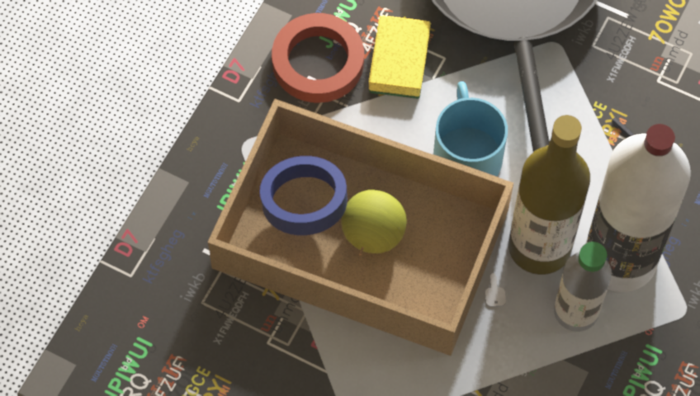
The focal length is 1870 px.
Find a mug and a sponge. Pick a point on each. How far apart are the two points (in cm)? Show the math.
Mug: at (471, 133), depth ~ 228.2 cm
Sponge: at (399, 57), depth ~ 230.3 cm
Offset in the image plane ~ 12.8 cm
Depth offset = 230.3 - 228.2 = 2.1 cm
Distance = sqrt(offset in the image plane**2 + depth offset**2) = sqrt(12.8**2 + 2.1**2) = 13.0 cm
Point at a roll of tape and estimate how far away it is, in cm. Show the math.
Pixel: (299, 171)
Opposite edges: (260, 195), (346, 195)
Size in pixels = 346 - 260 = 86 px
Physical size ~ 9.9 cm
Distance from the camera = focal length * physical size / size in pixels = 1870 * 9.9 / 86 = 215.3 cm
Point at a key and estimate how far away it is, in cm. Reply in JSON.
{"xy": [494, 294], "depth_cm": 219.2}
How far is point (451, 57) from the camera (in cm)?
233.3
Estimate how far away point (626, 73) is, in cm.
232.3
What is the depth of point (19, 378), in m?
2.823
